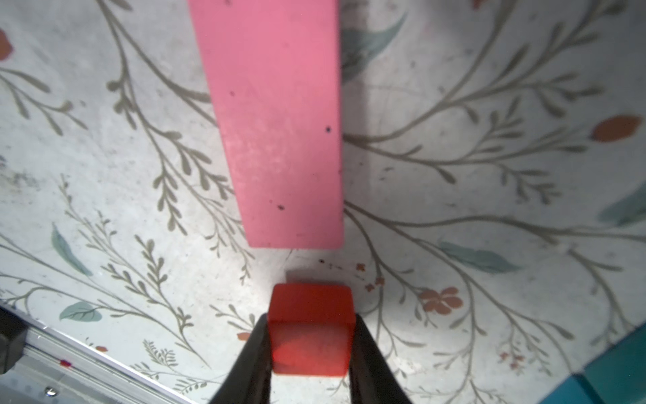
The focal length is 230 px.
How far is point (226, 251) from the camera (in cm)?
9.0
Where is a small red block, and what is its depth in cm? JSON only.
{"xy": [311, 332], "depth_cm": 7.7}
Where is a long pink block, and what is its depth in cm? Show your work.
Pixel: (276, 122)
Edge pixels: (218, 125), (340, 122)
Span in the image = √((340 − 218)² + (125 − 122)²) = 122 px
Physical span ≈ 2.8 cm
Distance from the camera = focal length × physical span ÷ span in the image = 230 × 2.8 ÷ 122 = 5.3 cm
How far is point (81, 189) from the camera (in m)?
0.09
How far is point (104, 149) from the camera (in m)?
0.08
